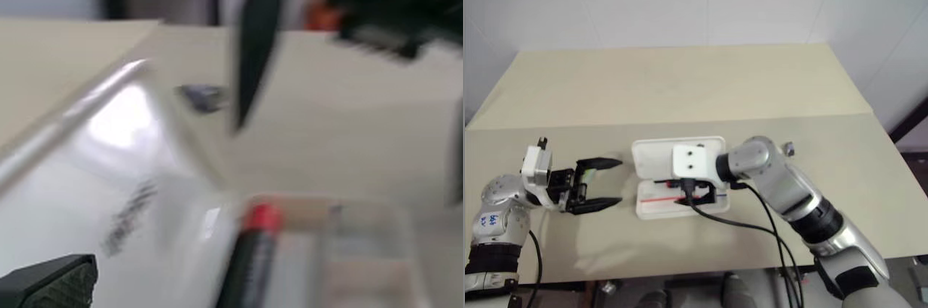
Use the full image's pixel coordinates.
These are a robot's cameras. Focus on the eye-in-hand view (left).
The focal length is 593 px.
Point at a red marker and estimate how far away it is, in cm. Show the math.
Location: (234, 298)
Edges: (222, 291), (263, 300)
Size in the image = √((263 − 222)² + (300 − 291)²) = 42 px
Actual size ≈ 1.9 cm
Depth = focal length × actual size ÷ size in the image = 593 × 1.9 ÷ 42 = 26.8 cm
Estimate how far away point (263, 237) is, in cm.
30.2
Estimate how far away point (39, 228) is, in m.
0.186
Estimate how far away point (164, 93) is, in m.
0.283
